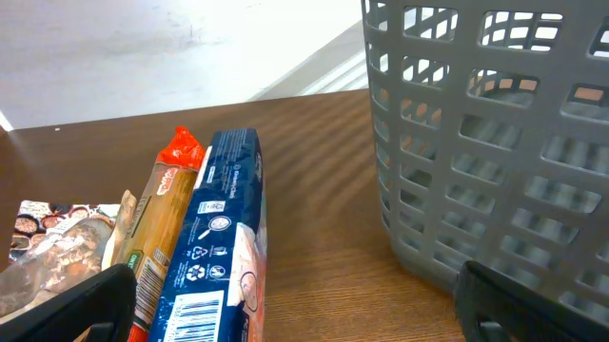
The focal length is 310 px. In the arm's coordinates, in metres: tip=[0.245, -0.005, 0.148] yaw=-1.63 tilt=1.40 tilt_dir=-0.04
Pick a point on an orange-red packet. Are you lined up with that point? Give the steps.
Orange-red packet: at (156, 218)
Spot straight below the gripper: below the picture
Gap right in the picture ≈ -0.141 m
Gap up in the picture ≈ 0.136 m
Picture right, in the arm's axes = (cos(yaw), sin(yaw)) = (cos(-1.63), sin(-1.63)) = (-0.059, -0.998)
Picture up, in the arm's axes = (-sin(yaw), cos(yaw)) = (0.998, -0.059)
Move = gap right × picture right + gap up × picture up = -0.141 × (-0.059, -0.998) + 0.136 × (0.998, -0.059) = (0.144, 0.133) m
New position = tip + move = (0.245, -0.005) + (0.144, 0.133) = (0.389, 0.128) m
Length of the move = √(0.144² + 0.133²) = 0.196 m
Lined up (within 0.02 m)? 0.196 ≥ 0.02, so no
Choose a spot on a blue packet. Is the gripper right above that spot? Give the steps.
Blue packet: at (214, 256)
Spot straight below the gripper: below the picture
Gap right in the picture ≈ -0.073 m
Gap up in the picture ≈ 0.083 m
Picture right, in the arm's axes = (cos(yaw), sin(yaw)) = (cos(-1.63), sin(-1.63)) = (-0.059, -0.998)
Picture up, in the arm's axes = (-sin(yaw), cos(yaw)) = (0.998, -0.059)
Move = gap right × picture right + gap up × picture up = -0.073 × (-0.059, -0.998) + 0.083 × (0.998, -0.059) = (0.087, 0.068) m
New position = tip + move = (0.245, -0.005) + (0.087, 0.068) = (0.332, 0.063) m
Length of the move = √(0.087² + 0.068²) = 0.110 m
Lined up (within 0.02 m)? 0.110 ≥ 0.02, so no
